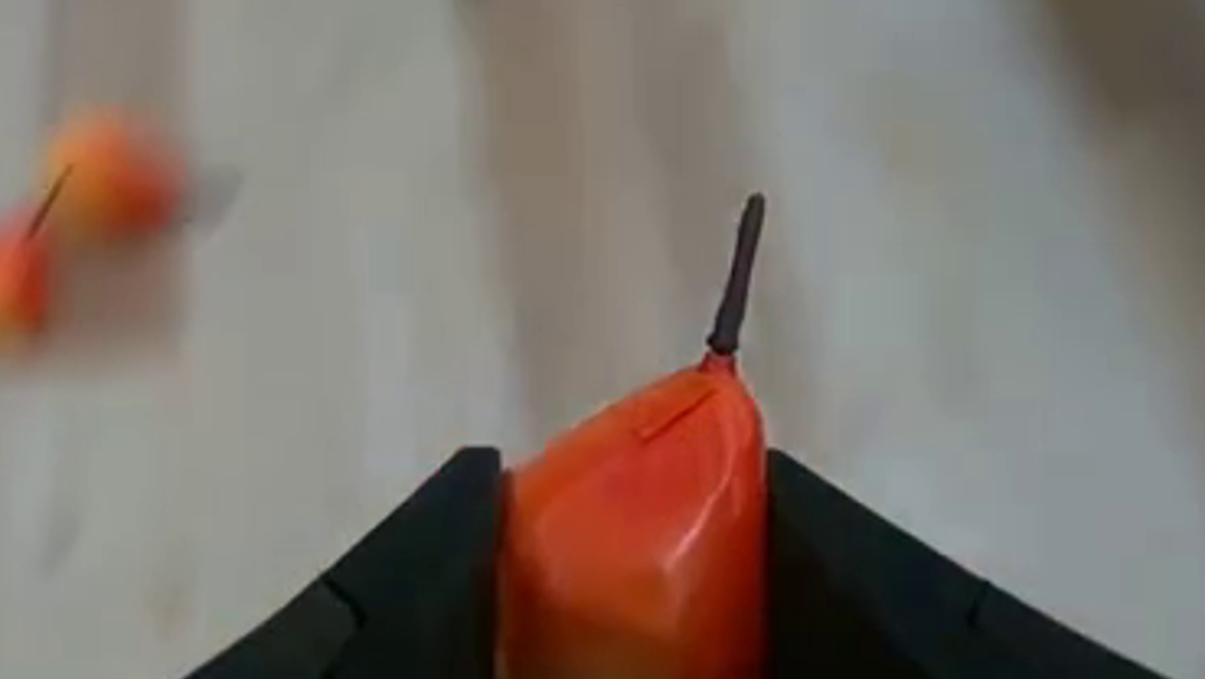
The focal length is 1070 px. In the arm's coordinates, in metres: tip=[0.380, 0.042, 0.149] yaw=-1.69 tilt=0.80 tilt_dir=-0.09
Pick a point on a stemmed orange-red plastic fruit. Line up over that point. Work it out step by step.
Stemmed orange-red plastic fruit: at (638, 572)
Spot straight below the gripper: (623, 493)
Error right in the image ≈ -0.001 m
Error up in the image ≈ -0.012 m
Image right, in the arm's axes = (cos(yaw), sin(yaw)) = (cos(-1.69), sin(-1.69)) = (-0.119, -0.993)
Image up, in the arm's axes = (-sin(yaw), cos(yaw)) = (0.993, -0.119)
Move = error right × image right + error up × image up = -0.001 × (-0.119, -0.993) + (-0.012) × (0.993, -0.119) = (-0.012, 0.002) m
New position = tip + move = (0.380, 0.042) + (-0.012, 0.002) = (0.368, 0.044) m
Distance to move = √((-0.012)² + 0.002²) = 0.012 m
Already lined up (within 0.02 m)? 0.012 < 0.02, so yes
